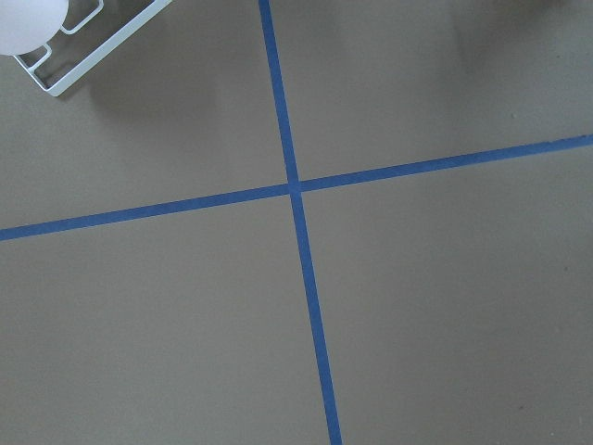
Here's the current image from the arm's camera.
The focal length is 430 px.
Question: what's the real distance the surface at (504,387) to the surface at (57,239)
Answer: 411 mm

Question: Camera-to-surface at (517,206) range?
Answer: 380 mm

Question: What's the z-distance of the surface at (57,239) from the camera?
Answer: 384 mm

